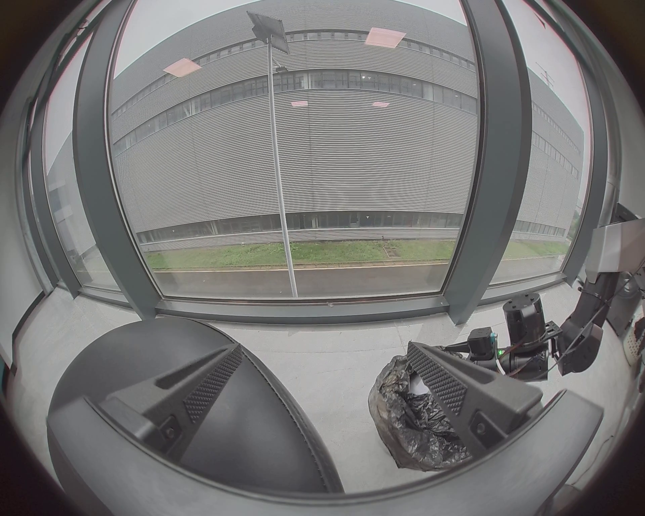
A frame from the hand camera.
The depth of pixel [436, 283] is 67.2 cm.
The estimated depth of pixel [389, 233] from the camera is 56.4 cm.
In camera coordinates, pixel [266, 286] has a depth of 66.8 cm.
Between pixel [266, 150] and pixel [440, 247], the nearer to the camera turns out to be pixel [266, 150].
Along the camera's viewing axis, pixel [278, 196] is 50.0 cm out.
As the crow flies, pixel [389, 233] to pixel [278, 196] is 37.5 cm.
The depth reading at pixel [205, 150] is 41.5 cm.
